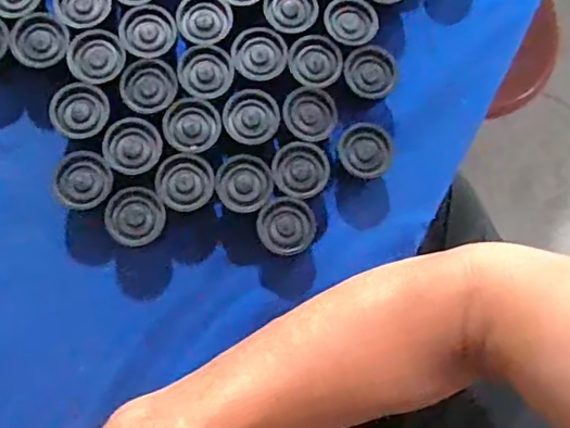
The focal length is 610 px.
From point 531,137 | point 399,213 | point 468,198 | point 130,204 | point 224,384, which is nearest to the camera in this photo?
point 224,384

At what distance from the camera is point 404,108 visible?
1.380ft

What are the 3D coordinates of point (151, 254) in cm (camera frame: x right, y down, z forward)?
(-8.5, 2.6, 39.0)

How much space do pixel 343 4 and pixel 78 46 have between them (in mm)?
172

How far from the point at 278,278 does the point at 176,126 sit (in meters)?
0.115

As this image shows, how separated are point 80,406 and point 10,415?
0.139 feet

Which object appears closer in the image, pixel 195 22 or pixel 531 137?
pixel 195 22

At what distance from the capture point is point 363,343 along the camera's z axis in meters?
0.325

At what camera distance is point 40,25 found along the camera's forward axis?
380 mm

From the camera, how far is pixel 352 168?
38.6 cm

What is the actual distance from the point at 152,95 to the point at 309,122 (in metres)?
0.100

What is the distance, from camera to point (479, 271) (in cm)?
32.8

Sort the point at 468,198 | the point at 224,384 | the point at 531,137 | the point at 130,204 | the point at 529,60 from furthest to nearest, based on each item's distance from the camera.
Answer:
the point at 531,137 → the point at 529,60 → the point at 468,198 → the point at 130,204 → the point at 224,384

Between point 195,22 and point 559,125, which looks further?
point 559,125

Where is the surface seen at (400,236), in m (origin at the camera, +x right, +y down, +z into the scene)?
(0.076, 0.015, 0.403)

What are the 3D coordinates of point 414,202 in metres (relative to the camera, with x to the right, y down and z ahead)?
(0.087, -0.008, 0.409)

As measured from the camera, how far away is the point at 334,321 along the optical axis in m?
0.330

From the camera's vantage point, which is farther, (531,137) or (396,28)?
(531,137)

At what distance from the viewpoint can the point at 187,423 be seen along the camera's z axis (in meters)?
0.313

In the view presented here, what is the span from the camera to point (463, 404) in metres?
0.465

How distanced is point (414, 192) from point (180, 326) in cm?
17.7

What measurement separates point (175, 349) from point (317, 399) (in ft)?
0.365

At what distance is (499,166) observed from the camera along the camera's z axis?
1123 mm
